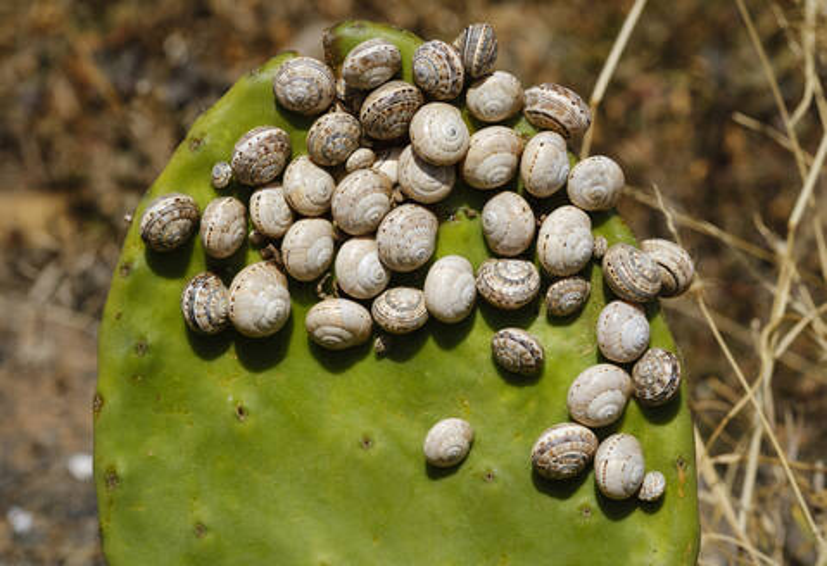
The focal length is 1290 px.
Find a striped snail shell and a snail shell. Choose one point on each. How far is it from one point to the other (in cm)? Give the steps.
Striped snail shell: at (563, 451), depth ≈ 31.8 cm
Snail shell: at (259, 301), depth ≈ 32.4 cm
Gap in the image plane ≈ 8.4 cm
Depth gap = 32.4 - 31.8 = 0.6 cm
Total distance = sqrt(gap in the image plane^2 + depth gap^2) = sqrt(8.4^2 + 0.6^2) = 8.4 cm
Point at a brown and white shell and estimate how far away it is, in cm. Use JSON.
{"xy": [508, 225], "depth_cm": 31.7}
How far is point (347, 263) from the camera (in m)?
0.325
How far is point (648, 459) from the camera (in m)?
0.322
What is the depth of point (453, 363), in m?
0.331
